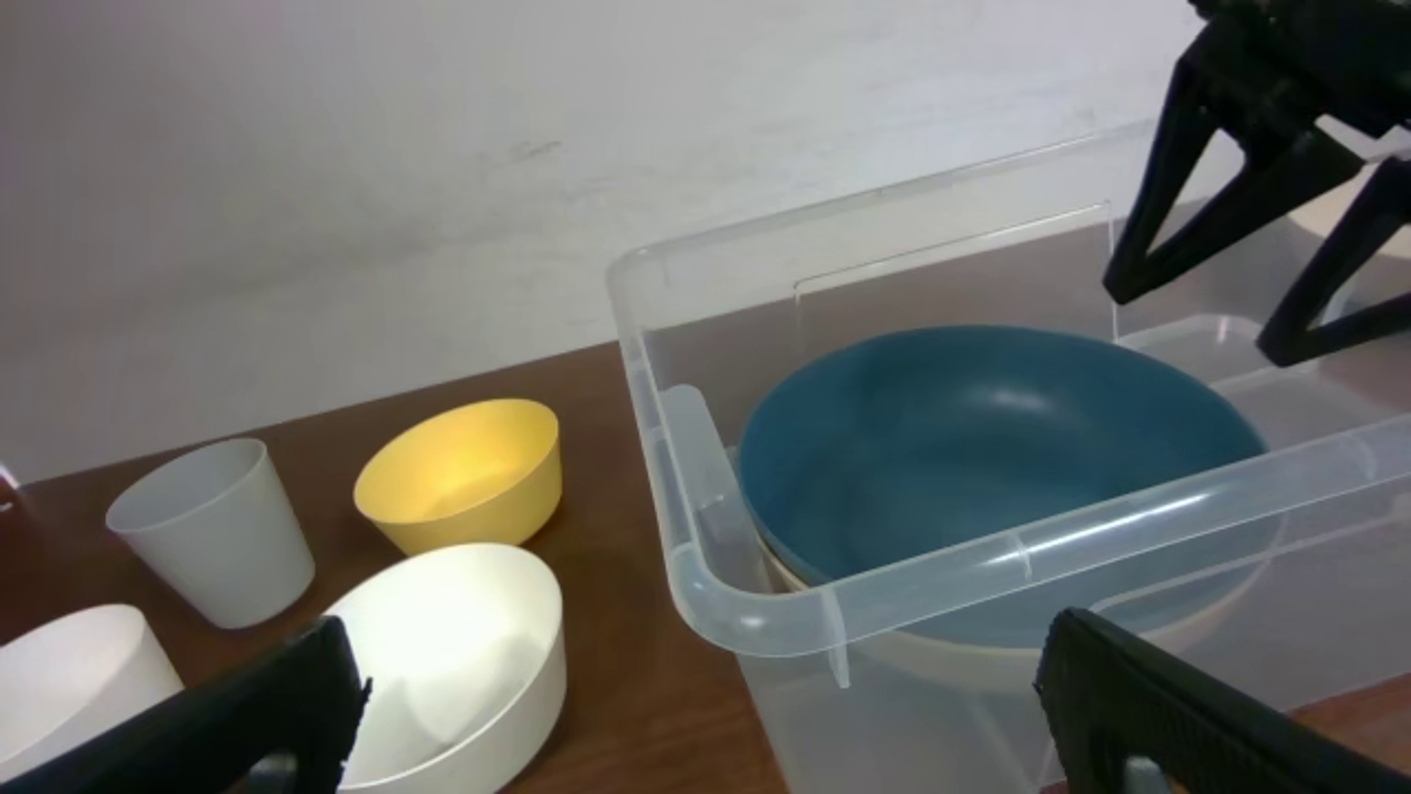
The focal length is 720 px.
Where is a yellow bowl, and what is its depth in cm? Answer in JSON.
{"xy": [464, 477], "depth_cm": 44.7}
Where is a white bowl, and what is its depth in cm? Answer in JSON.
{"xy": [453, 618], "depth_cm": 33.9}
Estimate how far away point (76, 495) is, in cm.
60.0
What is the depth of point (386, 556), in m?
0.425
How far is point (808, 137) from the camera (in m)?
0.577
